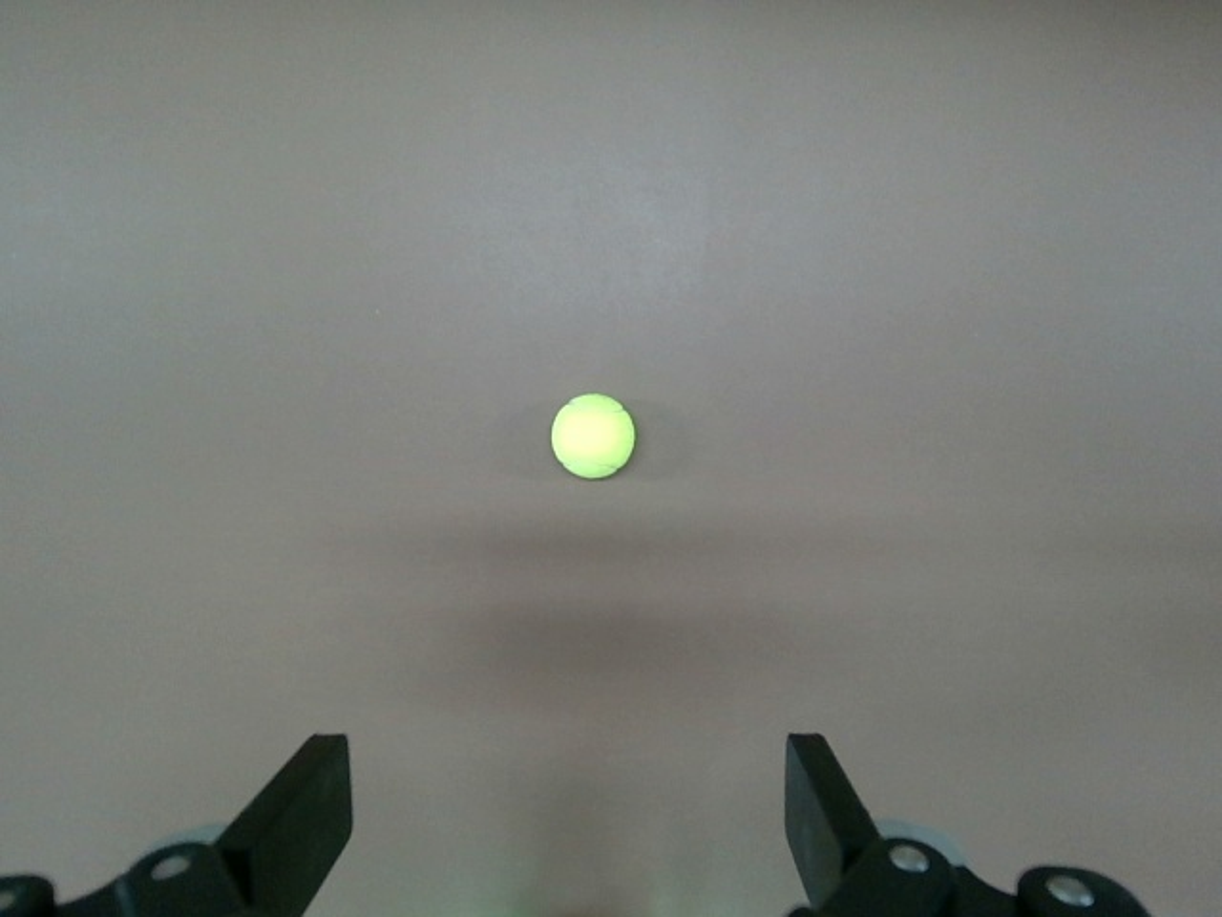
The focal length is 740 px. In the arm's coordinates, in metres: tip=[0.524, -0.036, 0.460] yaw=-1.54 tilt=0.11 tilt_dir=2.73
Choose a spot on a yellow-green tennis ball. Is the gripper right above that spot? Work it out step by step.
Yellow-green tennis ball: at (592, 430)
Going straight down, the gripper lands at: (628, 447)
Error right in the image ≈ -0.027 m
Error up in the image ≈ 0.015 m
Image right, in the arm's axes = (cos(yaw), sin(yaw)) = (cos(-1.54), sin(-1.54)) = (0.031, -1.000)
Image up, in the arm's axes = (-sin(yaw), cos(yaw)) = (1.000, 0.031)
Move = error right · image right + error up · image up = -0.027 · (0.031, -1.000) + 0.015 · (1.000, 0.031) = (0.014, 0.027) m
Goal = tip + move = (0.524, -0.036) + (0.014, 0.027) = (0.538, -0.009) m
Length of the move = √(0.014² + 0.027²) = 0.030 m
Lined up (within 0.02 m)? 0.030 ≥ 0.02, so no
